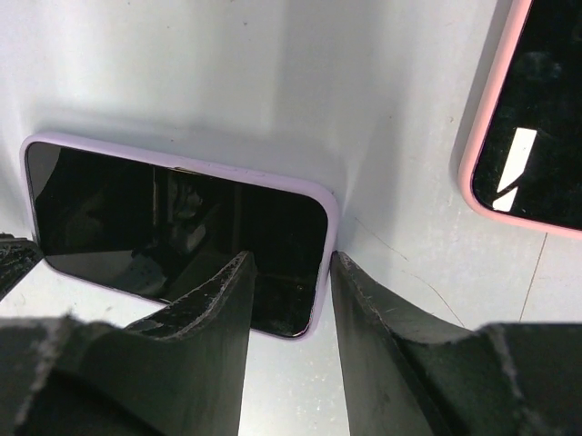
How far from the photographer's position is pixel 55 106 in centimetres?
17.6

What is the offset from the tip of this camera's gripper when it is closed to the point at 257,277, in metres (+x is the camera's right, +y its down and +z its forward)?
(-0.016, 0.011, 0.013)

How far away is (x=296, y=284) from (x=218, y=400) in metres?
0.079

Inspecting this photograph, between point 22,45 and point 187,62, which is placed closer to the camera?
point 187,62

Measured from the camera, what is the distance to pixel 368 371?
0.075 meters

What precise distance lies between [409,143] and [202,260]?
0.104 m

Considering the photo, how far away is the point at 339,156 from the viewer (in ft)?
0.465

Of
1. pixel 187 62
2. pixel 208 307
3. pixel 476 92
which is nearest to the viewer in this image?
pixel 208 307

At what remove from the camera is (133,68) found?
15.8cm

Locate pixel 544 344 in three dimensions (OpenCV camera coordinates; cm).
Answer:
(2.4, 1.2, 3.3)

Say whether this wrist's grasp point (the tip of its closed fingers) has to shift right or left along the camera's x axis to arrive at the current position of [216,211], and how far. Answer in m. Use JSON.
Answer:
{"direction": "left", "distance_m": 0.033}

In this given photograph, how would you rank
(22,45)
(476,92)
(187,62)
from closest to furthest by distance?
(476,92)
(187,62)
(22,45)

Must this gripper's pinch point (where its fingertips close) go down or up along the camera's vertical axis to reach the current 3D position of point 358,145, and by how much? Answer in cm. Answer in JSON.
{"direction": "up", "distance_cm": 4.4}

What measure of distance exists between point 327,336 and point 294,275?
3.9cm

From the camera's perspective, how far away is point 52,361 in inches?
1.31

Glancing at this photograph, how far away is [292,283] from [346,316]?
5.6 centimetres

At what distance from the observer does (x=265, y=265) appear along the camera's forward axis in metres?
0.160

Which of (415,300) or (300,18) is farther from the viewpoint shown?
(415,300)

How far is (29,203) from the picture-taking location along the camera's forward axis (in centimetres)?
18.1

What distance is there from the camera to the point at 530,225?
0.397 ft

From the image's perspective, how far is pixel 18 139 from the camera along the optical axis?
0.188 meters

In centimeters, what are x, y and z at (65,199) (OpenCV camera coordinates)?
(-11.4, -0.8, 17.6)

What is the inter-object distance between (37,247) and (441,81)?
20.8 centimetres

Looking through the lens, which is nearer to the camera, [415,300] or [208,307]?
[208,307]

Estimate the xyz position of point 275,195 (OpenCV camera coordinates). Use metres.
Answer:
(-0.008, -0.009, 0.147)

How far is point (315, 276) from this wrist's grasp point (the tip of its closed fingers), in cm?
1.5

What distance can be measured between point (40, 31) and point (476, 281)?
222mm
